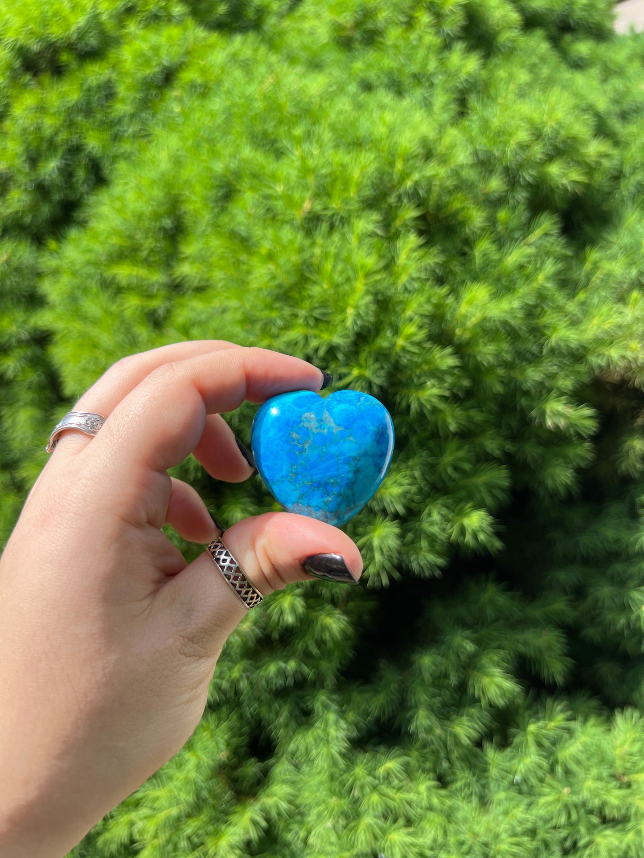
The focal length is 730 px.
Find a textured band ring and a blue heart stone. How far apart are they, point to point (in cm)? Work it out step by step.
Textured band ring: at (234, 574), depth ≈ 18.8 cm
Blue heart stone: at (323, 450), depth ≈ 21.1 cm
Difference across the image ≈ 3.9 cm
Depth difference = 21.1 - 18.8 = 2.3 cm
Total distance = sqrt(difference across the image^2 + depth difference^2) = sqrt(3.9^2 + 2.3^2) = 4.5 cm
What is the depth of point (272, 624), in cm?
27.5
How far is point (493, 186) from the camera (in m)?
0.288
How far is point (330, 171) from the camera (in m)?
0.269
